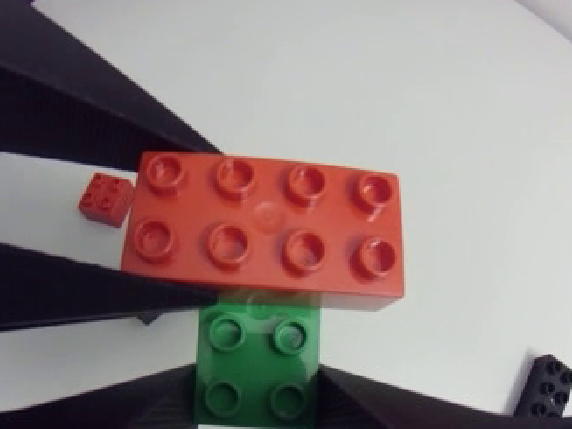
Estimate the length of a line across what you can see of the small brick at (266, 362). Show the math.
Actual span ~ 3.1 cm
Endpoints: (197, 360), (319, 364)
Span in the image = sqrt((319 - 197)**2 + (364 - 360)**2) = 122 px
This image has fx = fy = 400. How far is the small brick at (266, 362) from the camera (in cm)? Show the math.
Depth = focal length * actual span / span in the image = 400 * 3.1 / 122 = 10.2 cm
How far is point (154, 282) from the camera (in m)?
0.080
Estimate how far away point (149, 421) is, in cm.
6.1
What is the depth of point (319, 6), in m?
0.372
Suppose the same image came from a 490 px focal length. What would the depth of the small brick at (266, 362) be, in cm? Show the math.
Depth = focal length * actual span / span in the image = 490 * 3.1 / 122 = 12.5 cm
